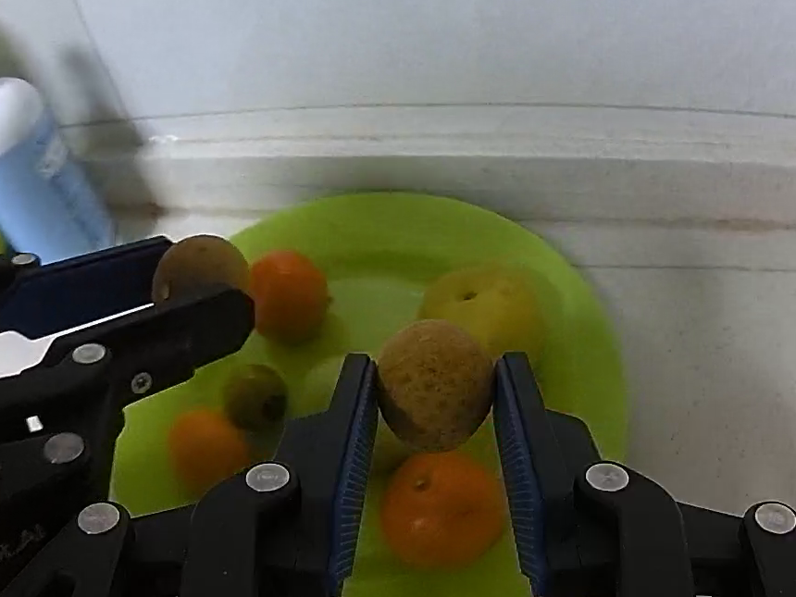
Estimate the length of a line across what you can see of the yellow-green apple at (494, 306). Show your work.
Real size: about 4.5 cm
Edge pixels: (438, 277), (544, 333)
Size in the image = sqrt((544 - 438)^2 + (333 - 277)^2) = 120 px
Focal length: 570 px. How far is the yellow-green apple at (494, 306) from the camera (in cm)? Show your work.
Distance from the camera = focal length * real size / size in the image = 570 * 4.5 / 120 = 21.4 cm
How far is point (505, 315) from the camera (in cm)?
20.1
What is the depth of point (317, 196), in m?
0.309
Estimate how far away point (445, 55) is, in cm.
25.3
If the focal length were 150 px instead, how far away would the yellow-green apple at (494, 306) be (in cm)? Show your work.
Distance from the camera = focal length * real size / size in the image = 150 * 4.5 / 120 = 5.6 cm
